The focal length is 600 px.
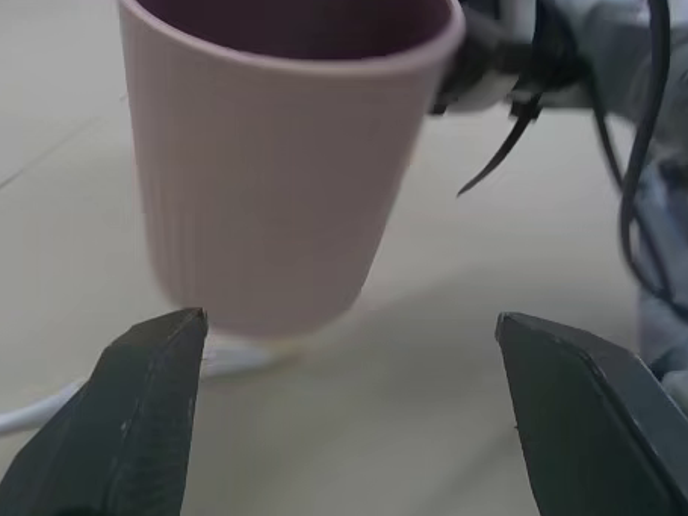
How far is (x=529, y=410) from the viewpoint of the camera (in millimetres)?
89

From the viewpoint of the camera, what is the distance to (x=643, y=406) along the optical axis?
6.8 centimetres

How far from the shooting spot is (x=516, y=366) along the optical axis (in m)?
0.097

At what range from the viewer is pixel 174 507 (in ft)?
0.245

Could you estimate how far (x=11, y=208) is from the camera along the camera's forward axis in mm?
339

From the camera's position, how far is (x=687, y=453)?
0.203 ft

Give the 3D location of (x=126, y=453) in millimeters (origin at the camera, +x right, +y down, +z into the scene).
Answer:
(-23, 20, 60)

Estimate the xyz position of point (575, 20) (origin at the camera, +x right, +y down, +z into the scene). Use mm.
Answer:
(105, -108, 280)

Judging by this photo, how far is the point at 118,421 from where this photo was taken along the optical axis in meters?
0.062

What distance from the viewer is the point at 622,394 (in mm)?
69

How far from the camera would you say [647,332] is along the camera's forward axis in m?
0.381

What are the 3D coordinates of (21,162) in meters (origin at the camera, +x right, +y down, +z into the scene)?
(-0.203, -0.061, 0.368)
